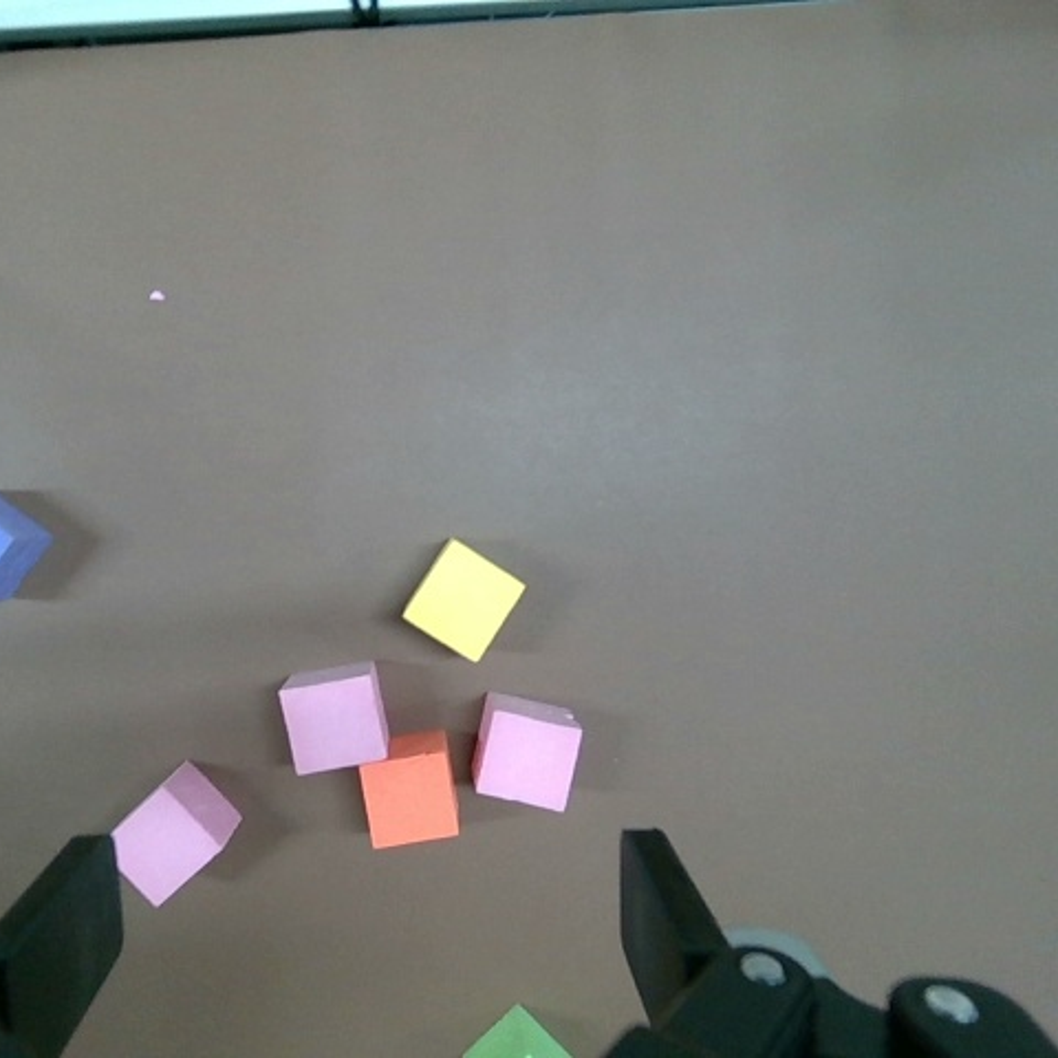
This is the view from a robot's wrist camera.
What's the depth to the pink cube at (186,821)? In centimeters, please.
58.2 centimeters.

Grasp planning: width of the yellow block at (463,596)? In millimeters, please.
59 millimeters.

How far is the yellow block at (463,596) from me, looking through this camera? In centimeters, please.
57.4 centimeters.

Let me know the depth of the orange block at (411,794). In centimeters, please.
57.8 centimeters.

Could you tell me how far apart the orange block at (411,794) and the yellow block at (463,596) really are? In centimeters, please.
14.0 centimeters.

